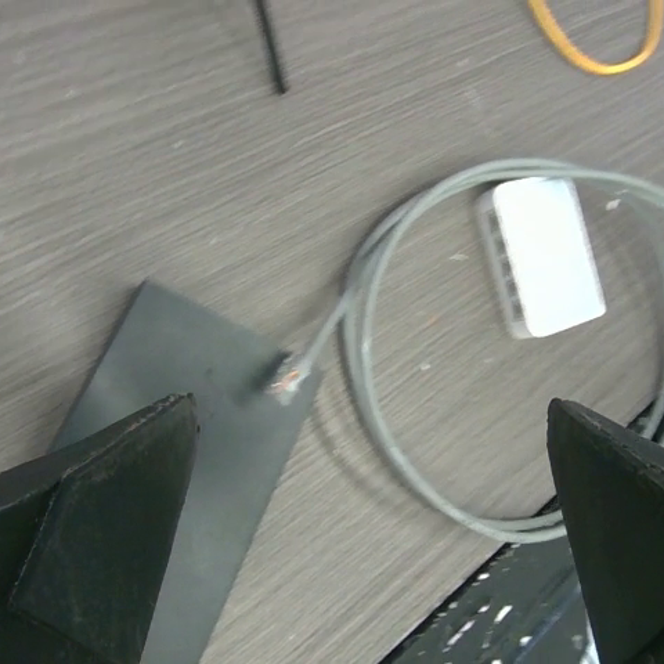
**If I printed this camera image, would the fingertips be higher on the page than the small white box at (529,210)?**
No.

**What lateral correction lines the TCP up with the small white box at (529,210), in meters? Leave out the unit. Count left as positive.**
-0.101

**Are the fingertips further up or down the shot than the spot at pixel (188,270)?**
Down.

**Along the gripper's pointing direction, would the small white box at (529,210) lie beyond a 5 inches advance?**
Yes.

